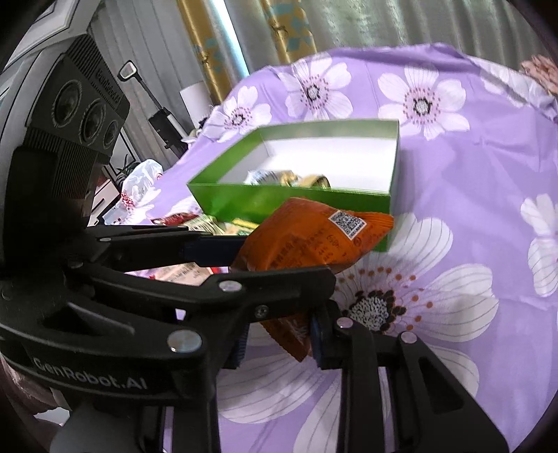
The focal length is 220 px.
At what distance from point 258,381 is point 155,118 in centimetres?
153.0

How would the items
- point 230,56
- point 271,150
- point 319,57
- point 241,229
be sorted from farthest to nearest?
point 230,56, point 319,57, point 271,150, point 241,229

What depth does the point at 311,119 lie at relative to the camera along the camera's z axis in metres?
0.556

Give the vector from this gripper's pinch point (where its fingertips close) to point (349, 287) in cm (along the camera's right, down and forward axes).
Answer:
(6.0, 1.7, 4.9)

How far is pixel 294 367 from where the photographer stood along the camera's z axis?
138 millimetres

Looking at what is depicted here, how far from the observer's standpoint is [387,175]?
0.281m

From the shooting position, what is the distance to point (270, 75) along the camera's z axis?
0.557 meters

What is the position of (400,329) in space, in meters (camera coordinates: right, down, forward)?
(0.094, 0.079, 0.134)

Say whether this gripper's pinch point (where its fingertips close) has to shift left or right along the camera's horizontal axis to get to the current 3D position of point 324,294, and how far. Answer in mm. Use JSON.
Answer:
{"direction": "right", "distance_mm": 18}

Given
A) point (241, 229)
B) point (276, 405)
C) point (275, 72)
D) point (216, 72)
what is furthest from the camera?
point (216, 72)

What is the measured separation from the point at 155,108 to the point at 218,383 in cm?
200.7

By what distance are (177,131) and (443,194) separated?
1516mm

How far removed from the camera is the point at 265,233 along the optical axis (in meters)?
0.109

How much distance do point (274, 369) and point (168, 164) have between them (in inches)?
87.55

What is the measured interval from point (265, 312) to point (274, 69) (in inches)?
25.19

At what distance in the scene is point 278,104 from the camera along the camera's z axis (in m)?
0.590

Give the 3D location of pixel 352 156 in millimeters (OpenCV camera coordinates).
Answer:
(124, -123, 342)

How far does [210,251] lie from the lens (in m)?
0.116

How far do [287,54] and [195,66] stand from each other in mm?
708

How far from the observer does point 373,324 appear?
0.146 meters

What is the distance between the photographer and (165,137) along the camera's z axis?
1.228 meters

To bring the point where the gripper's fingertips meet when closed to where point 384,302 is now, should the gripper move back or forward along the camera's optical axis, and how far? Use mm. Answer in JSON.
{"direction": "forward", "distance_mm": 26}

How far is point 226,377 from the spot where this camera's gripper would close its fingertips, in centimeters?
9.9

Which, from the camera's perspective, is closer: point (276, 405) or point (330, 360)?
point (330, 360)

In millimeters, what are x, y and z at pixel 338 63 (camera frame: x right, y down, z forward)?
(157, -442, 434)

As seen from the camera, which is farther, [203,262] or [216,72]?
[216,72]

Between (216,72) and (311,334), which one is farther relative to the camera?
(216,72)
